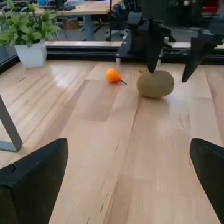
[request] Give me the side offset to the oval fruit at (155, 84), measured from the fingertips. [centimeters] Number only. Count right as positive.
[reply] +6.8
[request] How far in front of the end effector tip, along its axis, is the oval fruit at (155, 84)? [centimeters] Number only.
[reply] 27.3
